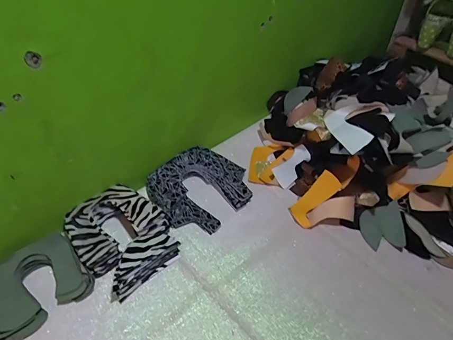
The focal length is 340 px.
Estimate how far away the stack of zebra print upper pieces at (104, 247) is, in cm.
63.5
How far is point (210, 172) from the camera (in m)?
0.71
